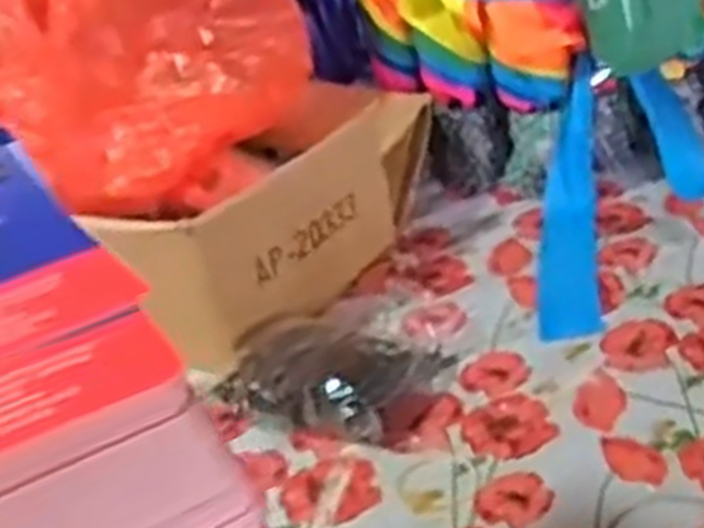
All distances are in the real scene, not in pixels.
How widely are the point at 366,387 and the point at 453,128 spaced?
281mm

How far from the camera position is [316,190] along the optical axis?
684 millimetres

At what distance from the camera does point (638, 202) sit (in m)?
0.750

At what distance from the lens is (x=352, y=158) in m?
0.707

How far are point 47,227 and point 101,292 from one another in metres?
0.044

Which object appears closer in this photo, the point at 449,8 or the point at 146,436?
the point at 146,436

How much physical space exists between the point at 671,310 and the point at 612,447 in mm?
131

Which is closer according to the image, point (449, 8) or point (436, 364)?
point (436, 364)

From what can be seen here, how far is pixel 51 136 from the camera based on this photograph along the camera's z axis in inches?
26.72

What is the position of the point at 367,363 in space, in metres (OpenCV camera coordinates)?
(0.010, 0.053, 0.587)

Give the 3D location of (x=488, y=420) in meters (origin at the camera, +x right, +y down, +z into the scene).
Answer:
(0.073, 0.084, 0.578)

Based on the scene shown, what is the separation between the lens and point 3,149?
32.9 centimetres

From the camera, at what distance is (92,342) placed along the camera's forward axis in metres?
0.235

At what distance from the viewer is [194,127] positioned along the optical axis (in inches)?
26.57

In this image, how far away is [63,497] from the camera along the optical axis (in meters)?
0.216

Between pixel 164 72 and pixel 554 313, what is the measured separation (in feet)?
0.892

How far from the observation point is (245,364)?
0.643 metres

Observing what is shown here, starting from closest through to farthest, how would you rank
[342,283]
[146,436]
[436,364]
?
[146,436] < [436,364] < [342,283]

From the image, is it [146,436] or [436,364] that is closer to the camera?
[146,436]

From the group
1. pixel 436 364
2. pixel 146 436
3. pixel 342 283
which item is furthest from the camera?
pixel 342 283

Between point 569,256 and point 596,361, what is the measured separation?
11.3cm

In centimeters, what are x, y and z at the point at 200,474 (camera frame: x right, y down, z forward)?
(-2.8, 4.2, 22.4)

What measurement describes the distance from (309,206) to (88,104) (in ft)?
0.453
